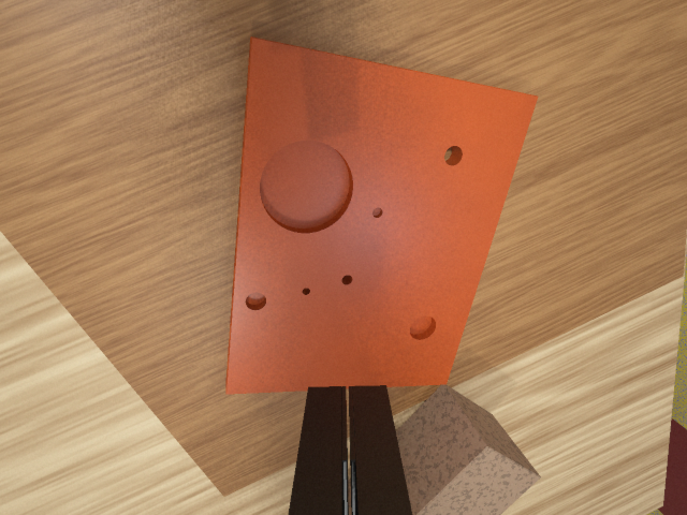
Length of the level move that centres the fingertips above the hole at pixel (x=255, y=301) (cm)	3.4
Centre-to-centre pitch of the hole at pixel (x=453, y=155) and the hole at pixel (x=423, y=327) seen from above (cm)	11.6
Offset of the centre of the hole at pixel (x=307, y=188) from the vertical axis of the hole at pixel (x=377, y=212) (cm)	4.3
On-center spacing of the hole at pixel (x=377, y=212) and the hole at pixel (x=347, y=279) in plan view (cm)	4.5
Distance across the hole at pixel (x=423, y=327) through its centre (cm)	1.9
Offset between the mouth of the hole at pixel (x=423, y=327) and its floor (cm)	0.7
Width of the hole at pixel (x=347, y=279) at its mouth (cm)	0.7
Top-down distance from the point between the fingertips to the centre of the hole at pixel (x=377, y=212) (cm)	5.6
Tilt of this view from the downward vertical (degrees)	28
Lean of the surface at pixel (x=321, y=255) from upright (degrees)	90
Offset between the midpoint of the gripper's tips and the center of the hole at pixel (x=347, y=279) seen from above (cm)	3.7
